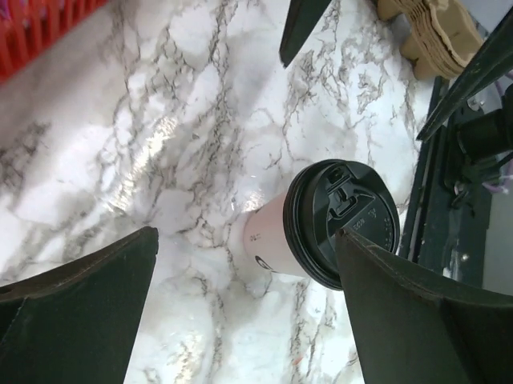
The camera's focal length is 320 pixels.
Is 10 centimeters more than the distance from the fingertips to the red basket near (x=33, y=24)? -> No
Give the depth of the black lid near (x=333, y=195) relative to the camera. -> Estimated at 20.1 centimeters.
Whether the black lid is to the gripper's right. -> Yes
